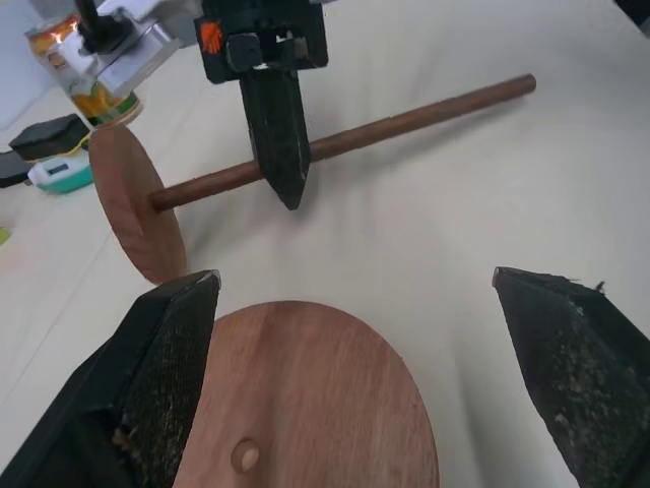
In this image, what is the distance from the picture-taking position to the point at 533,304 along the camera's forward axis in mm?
83

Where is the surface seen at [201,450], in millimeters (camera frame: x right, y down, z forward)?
(-49, 81, 157)

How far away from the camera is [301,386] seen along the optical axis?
6.45 inches

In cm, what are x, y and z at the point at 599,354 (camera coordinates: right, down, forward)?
(4.4, 1.8, 6.4)

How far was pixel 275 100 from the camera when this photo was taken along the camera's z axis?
0.639 feet

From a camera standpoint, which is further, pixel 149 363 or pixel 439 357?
pixel 439 357

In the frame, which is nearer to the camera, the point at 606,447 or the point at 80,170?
the point at 606,447

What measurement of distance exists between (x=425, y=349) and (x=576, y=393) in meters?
0.11

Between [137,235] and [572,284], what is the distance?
16.3 centimetres

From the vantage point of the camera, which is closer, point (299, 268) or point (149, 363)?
point (149, 363)

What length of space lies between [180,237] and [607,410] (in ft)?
0.76

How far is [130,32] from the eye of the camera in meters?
0.18

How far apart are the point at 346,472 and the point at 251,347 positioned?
2.74 inches

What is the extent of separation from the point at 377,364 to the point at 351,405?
1.9 cm

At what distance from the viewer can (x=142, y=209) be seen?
0.19 meters

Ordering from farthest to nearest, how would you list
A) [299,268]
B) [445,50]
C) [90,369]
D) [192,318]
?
[445,50]
[299,268]
[192,318]
[90,369]

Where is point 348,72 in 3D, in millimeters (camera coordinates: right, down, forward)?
(23, -165, 381)

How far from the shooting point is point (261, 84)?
0.19 m

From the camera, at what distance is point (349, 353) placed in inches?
6.60

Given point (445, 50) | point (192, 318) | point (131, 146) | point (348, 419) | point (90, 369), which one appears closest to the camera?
point (90, 369)

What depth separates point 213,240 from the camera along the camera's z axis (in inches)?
10.63

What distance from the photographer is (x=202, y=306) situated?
8.9 cm

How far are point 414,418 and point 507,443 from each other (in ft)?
0.11
